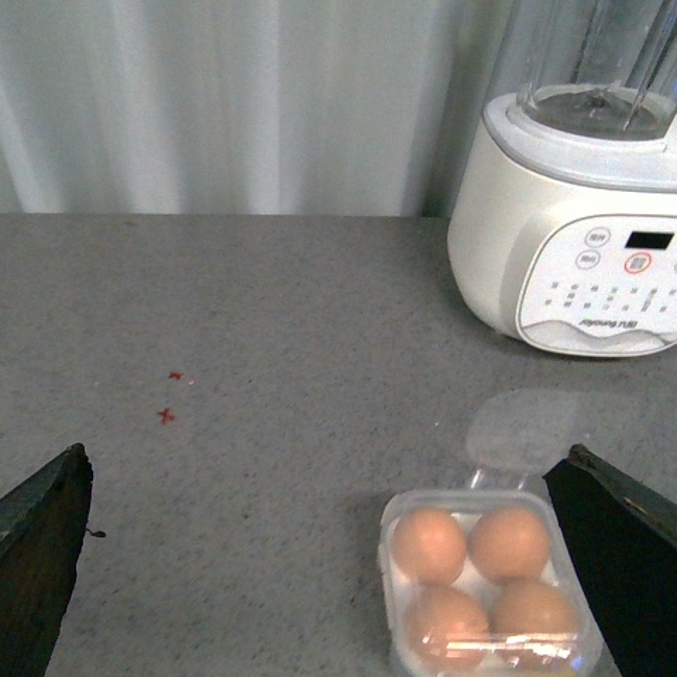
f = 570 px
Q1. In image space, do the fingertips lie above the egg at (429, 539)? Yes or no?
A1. Yes

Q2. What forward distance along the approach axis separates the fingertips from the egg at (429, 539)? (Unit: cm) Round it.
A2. 14 centimeters

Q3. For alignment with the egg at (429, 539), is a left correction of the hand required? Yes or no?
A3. No

